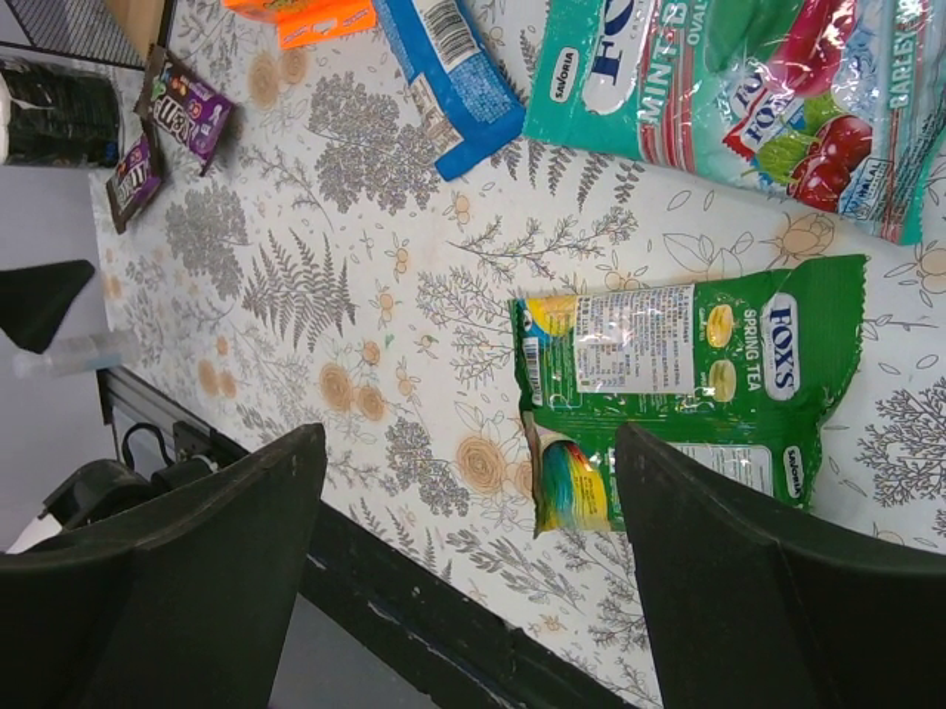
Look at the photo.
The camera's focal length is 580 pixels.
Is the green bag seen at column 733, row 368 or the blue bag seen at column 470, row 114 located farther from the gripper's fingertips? the blue bag
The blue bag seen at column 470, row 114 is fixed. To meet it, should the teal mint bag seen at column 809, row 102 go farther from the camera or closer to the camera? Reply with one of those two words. farther
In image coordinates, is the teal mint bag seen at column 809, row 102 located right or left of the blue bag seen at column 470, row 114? right
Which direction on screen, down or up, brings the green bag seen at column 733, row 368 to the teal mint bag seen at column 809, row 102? up
